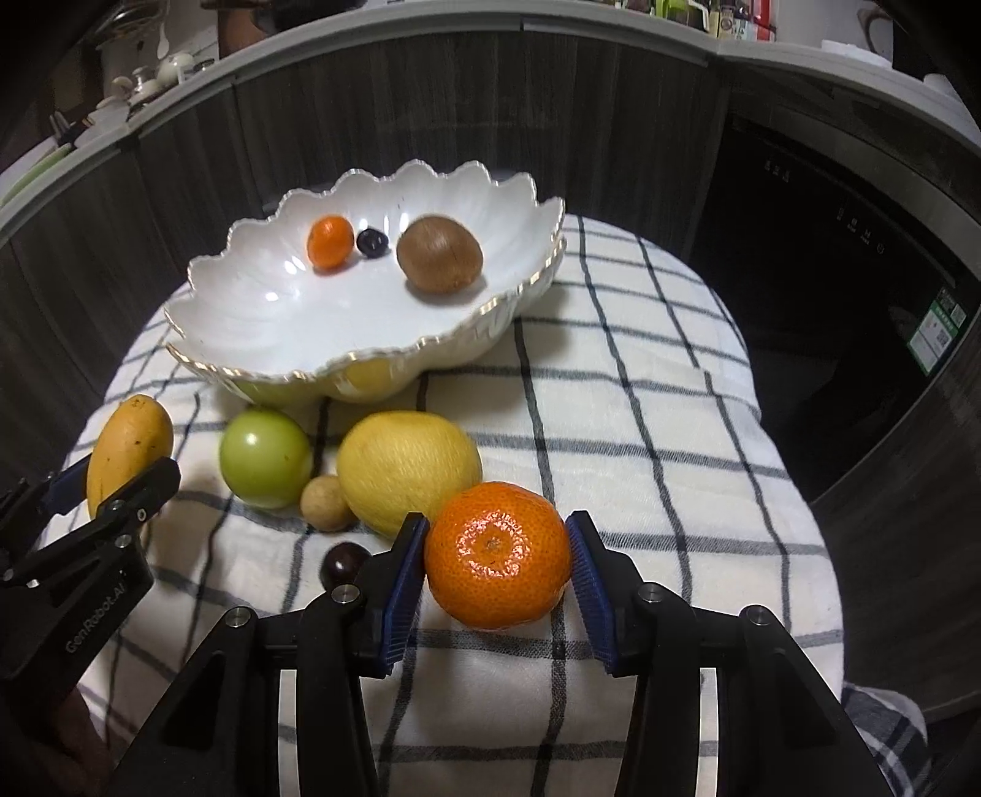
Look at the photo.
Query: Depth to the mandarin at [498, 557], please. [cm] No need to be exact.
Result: 9 cm
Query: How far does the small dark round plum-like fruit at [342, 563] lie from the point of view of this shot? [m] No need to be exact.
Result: 0.13 m
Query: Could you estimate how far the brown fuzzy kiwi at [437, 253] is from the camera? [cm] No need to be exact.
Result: 23 cm
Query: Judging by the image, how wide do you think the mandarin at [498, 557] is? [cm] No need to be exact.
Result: 4 cm
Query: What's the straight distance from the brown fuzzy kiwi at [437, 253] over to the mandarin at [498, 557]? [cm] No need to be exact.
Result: 20 cm
